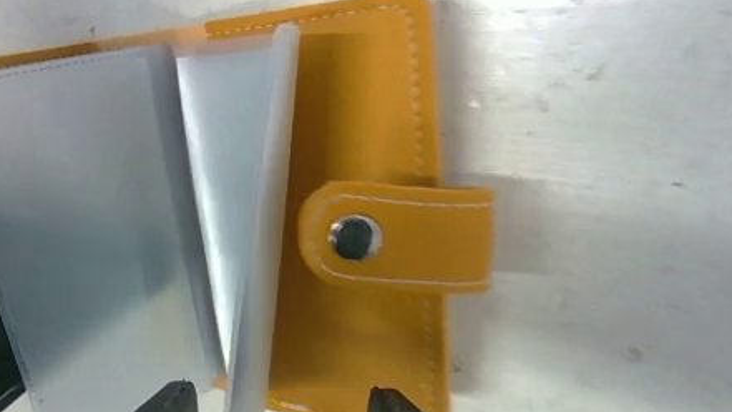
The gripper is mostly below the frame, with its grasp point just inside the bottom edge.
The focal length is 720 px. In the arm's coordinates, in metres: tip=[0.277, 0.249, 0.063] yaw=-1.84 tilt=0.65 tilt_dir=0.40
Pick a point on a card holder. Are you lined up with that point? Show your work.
Card holder: pixel (384, 236)
Spot straight below the gripper: (353, 324)
Gap right in the picture: about 0.013 m
Gap up in the picture: about 0.029 m
Picture right, in the arm's axes = (cos(yaw), sin(yaw)) = (cos(-1.84), sin(-1.84)) = (-0.266, -0.964)
Picture up, in the arm's axes = (-sin(yaw), cos(yaw)) = (0.964, -0.266)
Move = gap right * picture right + gap up * picture up = 0.013 * (-0.266, -0.964) + 0.029 * (0.964, -0.266) = (0.024, -0.020) m
Goal = tip + move = (0.277, 0.249) + (0.024, -0.020) = (0.301, 0.229) m
Length of the move = sqrt(0.024^2 + (-0.020)^2) = 0.031 m
Lined up (within 0.02 m)? 0.031 >= 0.02, so no
